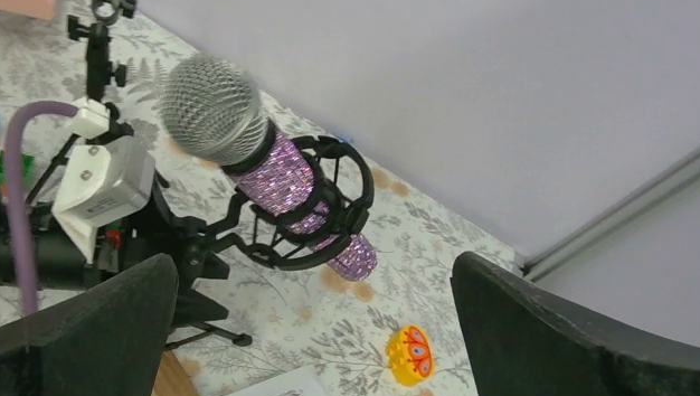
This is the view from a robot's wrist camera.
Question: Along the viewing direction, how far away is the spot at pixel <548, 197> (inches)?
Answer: 28.6

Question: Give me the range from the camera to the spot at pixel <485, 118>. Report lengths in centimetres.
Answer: 67.1

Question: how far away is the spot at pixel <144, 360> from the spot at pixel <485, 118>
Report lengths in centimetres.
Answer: 62.0

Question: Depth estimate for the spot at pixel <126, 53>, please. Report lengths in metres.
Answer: 0.674

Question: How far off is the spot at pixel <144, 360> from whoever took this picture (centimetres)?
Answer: 11.6

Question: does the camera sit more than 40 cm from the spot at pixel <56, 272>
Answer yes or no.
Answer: No.

